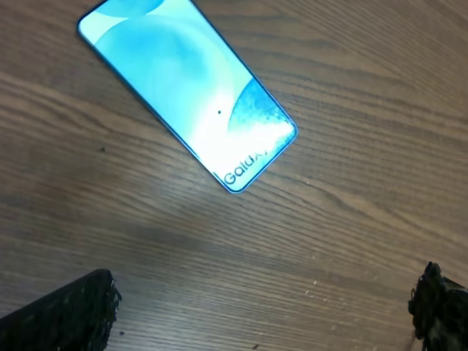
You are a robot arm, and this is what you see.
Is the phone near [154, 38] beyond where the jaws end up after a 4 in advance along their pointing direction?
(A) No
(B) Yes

(B) Yes

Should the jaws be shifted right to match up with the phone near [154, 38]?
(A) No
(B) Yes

(A) No

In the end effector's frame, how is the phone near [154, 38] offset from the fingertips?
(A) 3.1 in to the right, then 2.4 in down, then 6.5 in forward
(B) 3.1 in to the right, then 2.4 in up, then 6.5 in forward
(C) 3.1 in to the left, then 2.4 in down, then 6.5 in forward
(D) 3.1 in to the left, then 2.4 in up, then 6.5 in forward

(D) 3.1 in to the left, then 2.4 in up, then 6.5 in forward

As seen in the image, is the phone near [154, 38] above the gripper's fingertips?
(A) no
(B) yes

(B) yes

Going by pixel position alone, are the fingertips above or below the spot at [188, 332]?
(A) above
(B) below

(A) above

